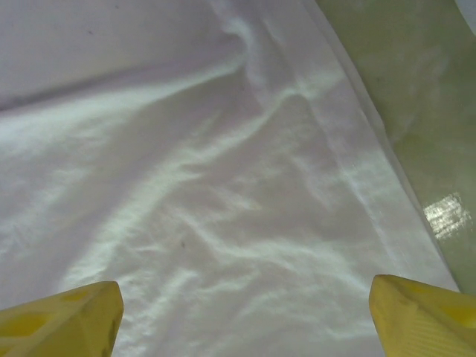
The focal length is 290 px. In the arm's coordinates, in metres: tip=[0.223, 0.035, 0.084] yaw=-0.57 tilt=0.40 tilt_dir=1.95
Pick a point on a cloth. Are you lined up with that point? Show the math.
Cloth: at (220, 178)
Spot straight below the gripper: (287, 218)
Offset right in the image ≈ -0.039 m
Offset up in the image ≈ 0.022 m
Image right, in the arm's axes = (cos(yaw), sin(yaw)) = (cos(-0.57), sin(-0.57)) = (0.842, -0.540)
Image up, in the arm's axes = (-sin(yaw), cos(yaw)) = (0.540, 0.842)
Move = offset right × image right + offset up × image up = -0.039 × (0.842, -0.540) + 0.022 × (0.540, 0.842) = (-0.021, 0.040) m
New position = tip + move = (0.223, 0.035) + (-0.021, 0.040) = (0.202, 0.075) m
Distance to move = √((-0.021)² + 0.040²) = 0.045 m
Lined up (within 0.02 m)? 0.045 ≥ 0.02, so no
